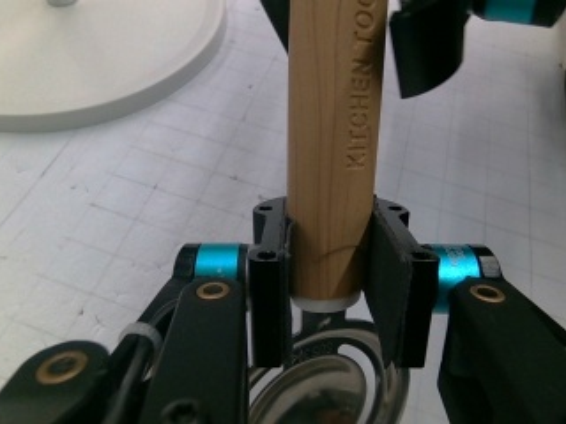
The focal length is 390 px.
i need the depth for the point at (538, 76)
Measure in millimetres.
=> about 263 millimetres
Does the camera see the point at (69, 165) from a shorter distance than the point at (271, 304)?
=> no
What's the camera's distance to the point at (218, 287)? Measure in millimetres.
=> about 71 millimetres
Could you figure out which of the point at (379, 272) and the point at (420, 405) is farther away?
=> the point at (420, 405)
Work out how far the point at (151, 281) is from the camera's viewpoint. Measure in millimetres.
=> about 170 millimetres
